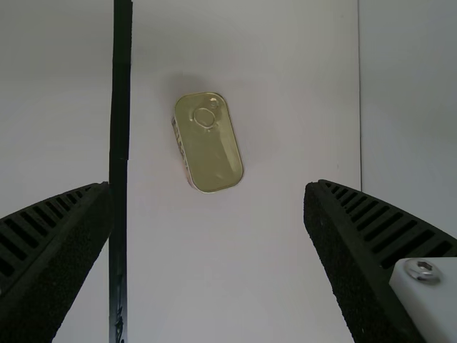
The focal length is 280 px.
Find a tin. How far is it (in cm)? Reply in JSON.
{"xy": [208, 147], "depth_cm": 28.2}
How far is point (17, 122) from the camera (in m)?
0.28
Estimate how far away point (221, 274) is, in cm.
32.6
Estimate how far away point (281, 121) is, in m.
0.35
